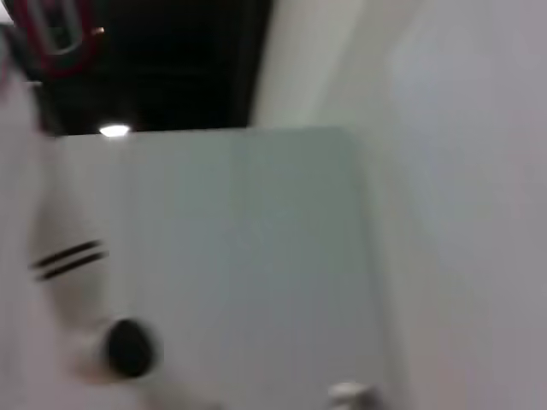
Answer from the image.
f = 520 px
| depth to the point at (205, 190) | 1326 millimeters. |
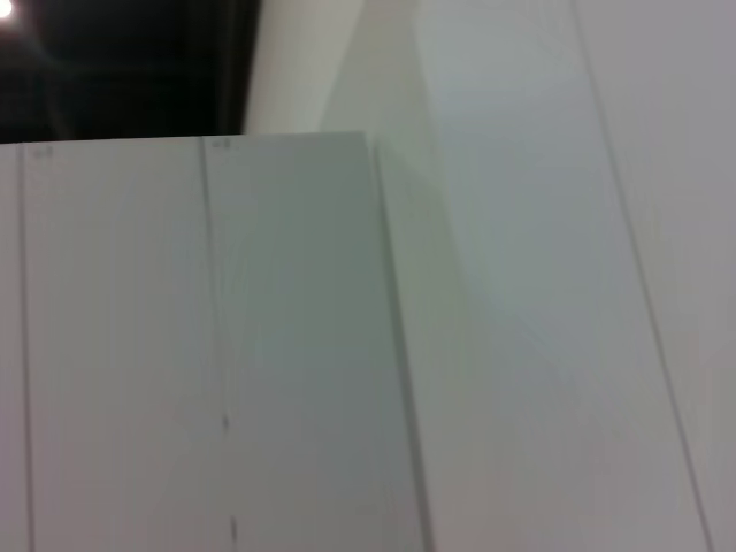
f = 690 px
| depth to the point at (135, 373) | 1456 millimeters. |
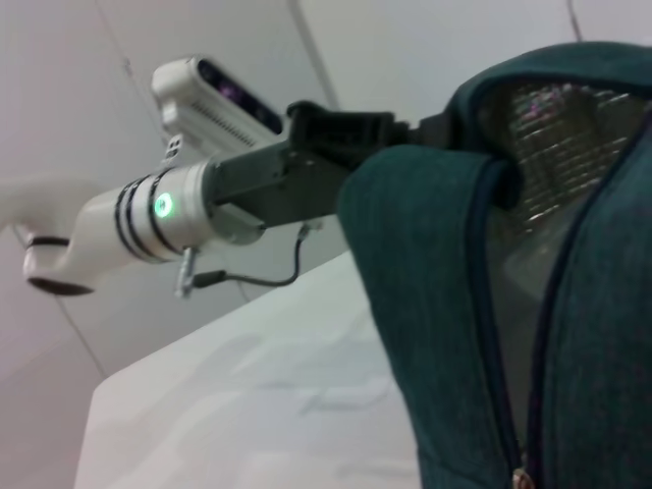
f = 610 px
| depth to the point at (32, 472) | 1576 millimeters. |
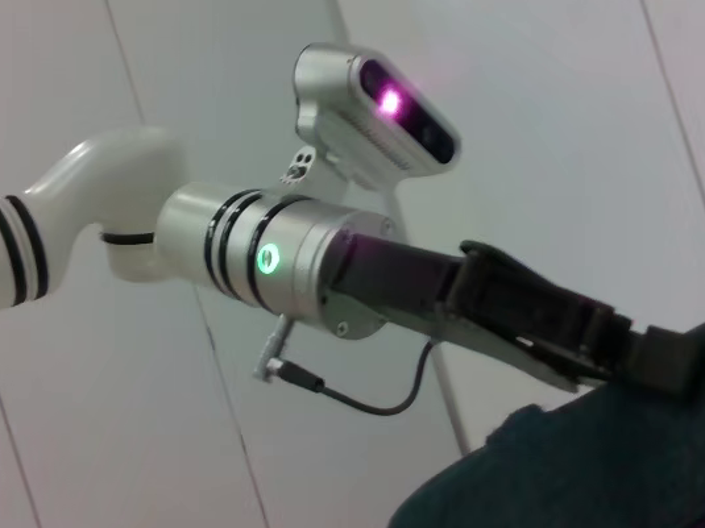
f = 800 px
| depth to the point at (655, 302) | 700 millimeters. |
